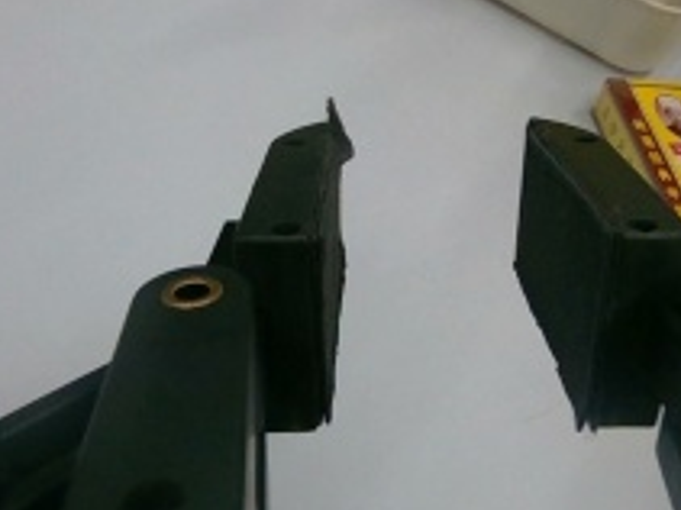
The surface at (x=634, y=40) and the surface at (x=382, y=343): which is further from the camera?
surface at (x=634, y=40)

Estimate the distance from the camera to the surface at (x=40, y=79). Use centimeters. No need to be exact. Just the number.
32

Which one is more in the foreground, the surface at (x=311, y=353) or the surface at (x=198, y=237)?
surface at (x=311, y=353)

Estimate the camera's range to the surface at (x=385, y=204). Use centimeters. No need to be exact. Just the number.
30

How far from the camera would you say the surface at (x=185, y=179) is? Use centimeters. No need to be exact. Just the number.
30

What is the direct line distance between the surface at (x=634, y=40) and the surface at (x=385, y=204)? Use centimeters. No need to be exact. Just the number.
18

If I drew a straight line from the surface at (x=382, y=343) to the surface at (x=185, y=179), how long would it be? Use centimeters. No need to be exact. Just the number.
11

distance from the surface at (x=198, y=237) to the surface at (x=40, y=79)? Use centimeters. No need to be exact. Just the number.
12

